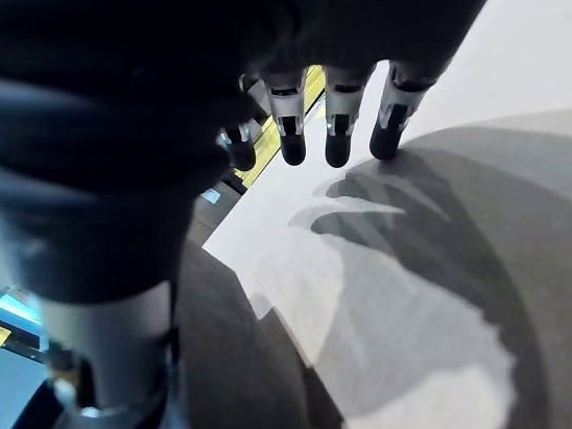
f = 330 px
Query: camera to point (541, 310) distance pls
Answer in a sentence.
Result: From the viewpoint of this photo, point (541, 310) is 0.077 m away.
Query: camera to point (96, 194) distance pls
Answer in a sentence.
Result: From the viewpoint of this photo, point (96, 194) is 0.065 m away.
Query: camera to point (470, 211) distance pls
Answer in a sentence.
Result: From the viewpoint of this photo, point (470, 211) is 0.112 m away.
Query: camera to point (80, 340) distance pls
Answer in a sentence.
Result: From the viewpoint of this photo, point (80, 340) is 0.077 m away.
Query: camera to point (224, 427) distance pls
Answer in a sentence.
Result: From the viewpoint of this photo, point (224, 427) is 0.078 m away.
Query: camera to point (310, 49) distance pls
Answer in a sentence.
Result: From the viewpoint of this photo, point (310, 49) is 0.091 m away.
